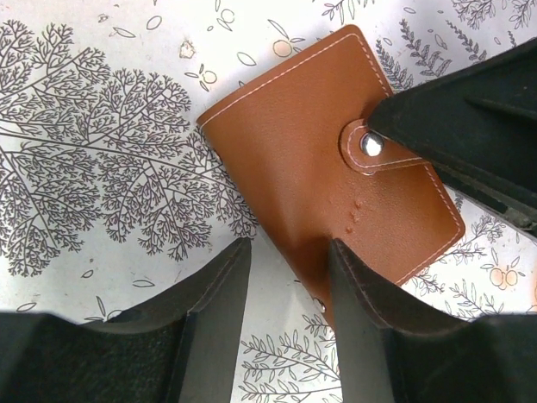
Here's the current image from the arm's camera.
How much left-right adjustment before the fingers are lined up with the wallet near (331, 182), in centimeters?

Right: 1.7 centimeters.

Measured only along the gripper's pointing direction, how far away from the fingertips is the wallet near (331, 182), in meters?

Approximately 0.021 meters.

